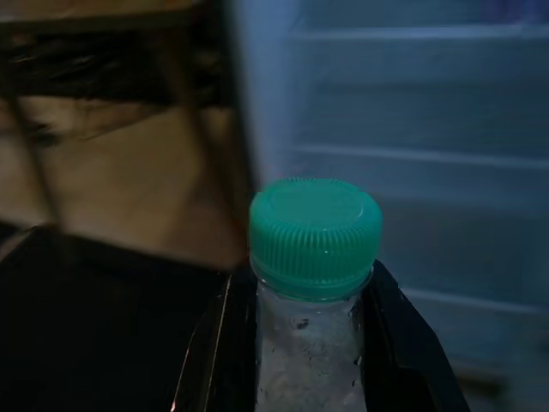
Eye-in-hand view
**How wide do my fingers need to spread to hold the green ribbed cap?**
It's about 2.8 cm across.

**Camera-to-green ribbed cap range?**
6.9 cm, roughly.

